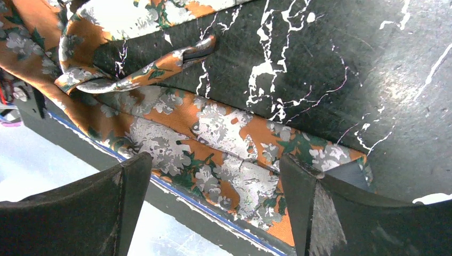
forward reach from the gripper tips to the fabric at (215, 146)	2 centimetres.
